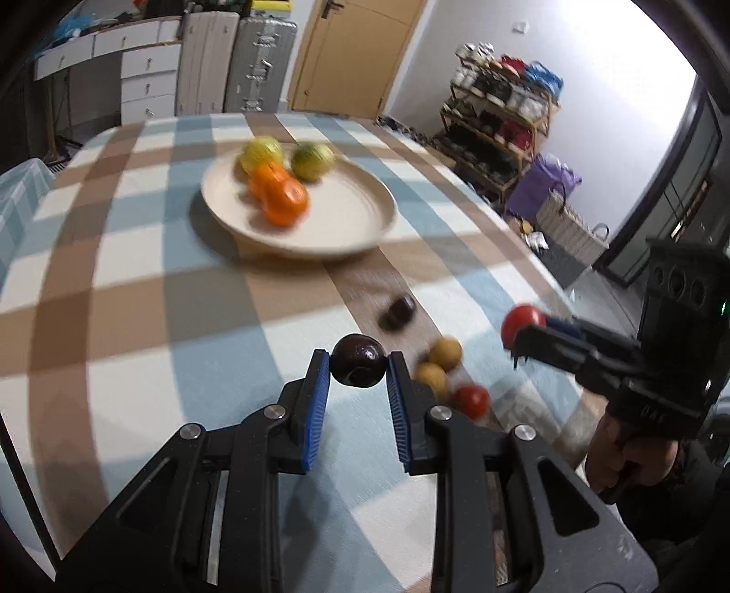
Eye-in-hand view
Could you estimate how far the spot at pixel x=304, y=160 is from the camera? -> Roughly 289 mm
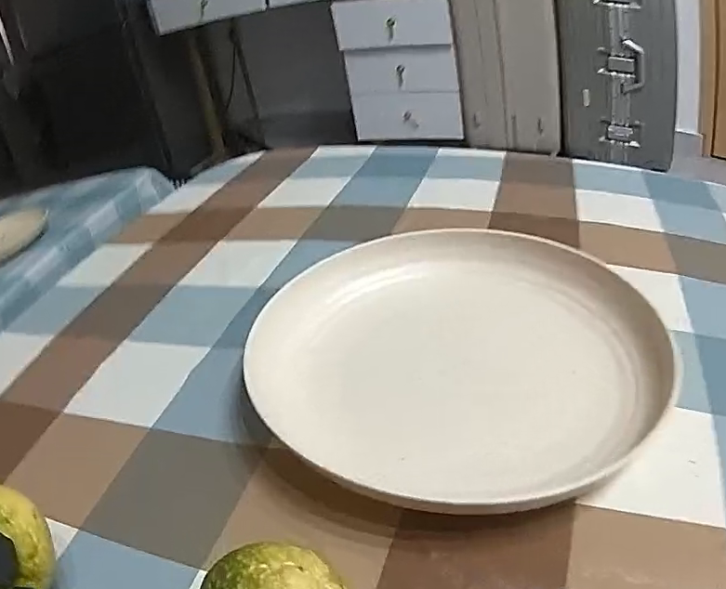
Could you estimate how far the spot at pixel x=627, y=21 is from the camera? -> Roughly 1371 mm
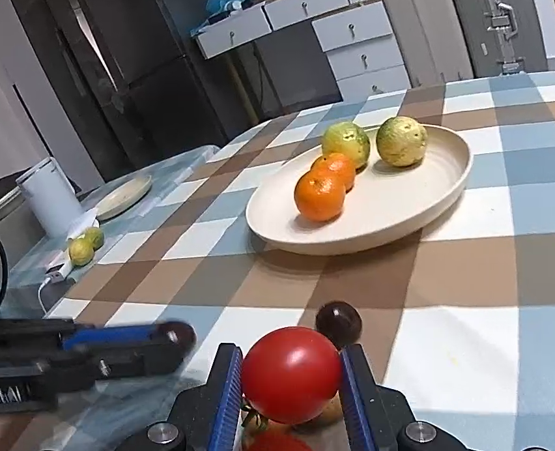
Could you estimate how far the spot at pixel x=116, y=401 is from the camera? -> Roughly 244 mm
